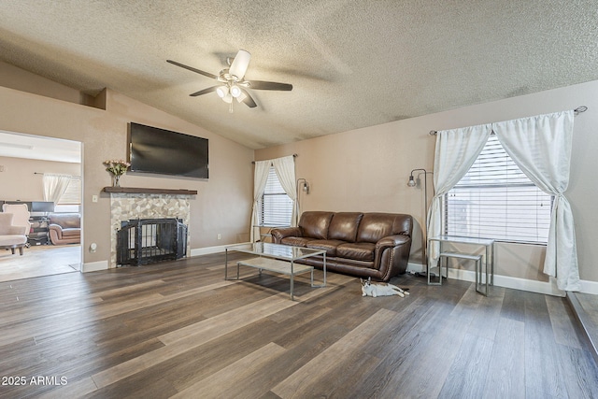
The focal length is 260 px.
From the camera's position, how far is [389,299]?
308 cm

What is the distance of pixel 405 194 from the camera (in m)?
4.46

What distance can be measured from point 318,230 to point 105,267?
3.78 metres

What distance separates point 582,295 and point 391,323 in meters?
2.41

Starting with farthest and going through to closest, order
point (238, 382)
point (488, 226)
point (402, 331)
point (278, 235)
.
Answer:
point (278, 235)
point (488, 226)
point (402, 331)
point (238, 382)

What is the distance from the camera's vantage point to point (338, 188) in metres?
5.34

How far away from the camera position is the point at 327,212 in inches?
208

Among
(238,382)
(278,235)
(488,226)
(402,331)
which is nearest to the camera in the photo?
(238,382)

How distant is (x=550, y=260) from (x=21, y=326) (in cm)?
552

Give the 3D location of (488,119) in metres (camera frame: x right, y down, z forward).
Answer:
(2.64, -1.12, 3.68)

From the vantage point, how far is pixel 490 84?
3.27 m

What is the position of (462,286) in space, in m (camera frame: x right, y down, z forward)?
(2.21, 1.18, 3.58)

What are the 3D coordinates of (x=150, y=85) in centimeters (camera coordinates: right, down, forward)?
(-244, -187, 434)

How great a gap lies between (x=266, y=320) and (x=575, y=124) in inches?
165

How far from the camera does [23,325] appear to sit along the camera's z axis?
7.79ft

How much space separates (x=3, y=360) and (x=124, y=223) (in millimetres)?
3197

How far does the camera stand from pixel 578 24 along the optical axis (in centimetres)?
231

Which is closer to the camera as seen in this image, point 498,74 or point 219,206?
point 498,74

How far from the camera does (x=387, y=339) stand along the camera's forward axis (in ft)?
7.05

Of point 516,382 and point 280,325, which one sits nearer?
point 516,382

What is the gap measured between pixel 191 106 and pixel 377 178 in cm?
370

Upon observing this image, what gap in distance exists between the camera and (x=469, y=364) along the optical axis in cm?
183

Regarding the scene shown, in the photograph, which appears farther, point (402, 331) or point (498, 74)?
point (498, 74)
